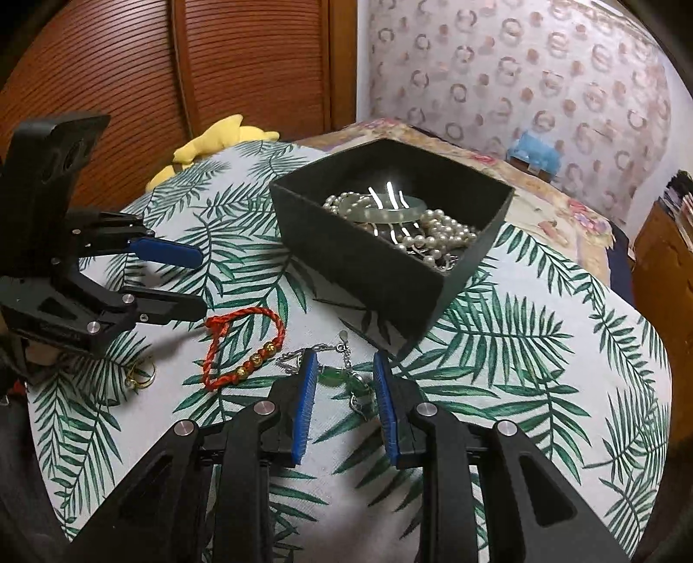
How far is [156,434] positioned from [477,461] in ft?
0.531

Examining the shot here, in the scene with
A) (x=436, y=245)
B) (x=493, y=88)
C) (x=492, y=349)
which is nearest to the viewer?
(x=492, y=349)

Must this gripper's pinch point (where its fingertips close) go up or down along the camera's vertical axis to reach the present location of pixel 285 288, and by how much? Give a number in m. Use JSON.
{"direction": "up", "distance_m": 0.039}

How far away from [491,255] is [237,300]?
0.199m

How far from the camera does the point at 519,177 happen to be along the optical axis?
0.926m

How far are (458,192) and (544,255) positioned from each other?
0.104 m

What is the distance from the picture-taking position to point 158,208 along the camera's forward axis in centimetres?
26.6

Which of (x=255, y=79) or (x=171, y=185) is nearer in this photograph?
(x=171, y=185)

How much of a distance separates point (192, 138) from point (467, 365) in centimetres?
103.8

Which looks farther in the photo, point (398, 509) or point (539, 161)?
point (539, 161)

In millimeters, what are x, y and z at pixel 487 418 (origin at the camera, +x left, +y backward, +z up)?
(-77, -117, -68)

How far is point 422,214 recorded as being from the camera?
0.183 metres

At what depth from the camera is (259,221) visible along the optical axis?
9.02 inches

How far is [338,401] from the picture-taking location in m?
0.129

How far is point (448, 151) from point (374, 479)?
1.307 metres

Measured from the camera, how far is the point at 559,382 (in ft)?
0.403

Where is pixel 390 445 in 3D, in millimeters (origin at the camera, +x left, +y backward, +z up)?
(-14, -71, -47)

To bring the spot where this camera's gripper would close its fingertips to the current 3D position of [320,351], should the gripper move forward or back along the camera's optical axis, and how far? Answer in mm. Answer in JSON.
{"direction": "forward", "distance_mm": 19}

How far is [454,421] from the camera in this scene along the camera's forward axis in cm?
7.3

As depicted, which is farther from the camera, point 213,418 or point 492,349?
point 492,349

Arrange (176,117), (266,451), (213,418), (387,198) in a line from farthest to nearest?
1. (176,117)
2. (387,198)
3. (213,418)
4. (266,451)

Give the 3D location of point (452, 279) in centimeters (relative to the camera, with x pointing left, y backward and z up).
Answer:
(-5.1, -11.9, 0.6)

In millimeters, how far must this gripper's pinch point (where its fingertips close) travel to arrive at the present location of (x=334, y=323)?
36

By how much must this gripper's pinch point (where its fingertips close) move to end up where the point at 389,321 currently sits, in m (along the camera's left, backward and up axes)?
(-0.025, -0.028, 0.019)

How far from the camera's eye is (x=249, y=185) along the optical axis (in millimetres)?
277

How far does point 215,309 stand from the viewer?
168 mm

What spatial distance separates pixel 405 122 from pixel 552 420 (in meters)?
2.266
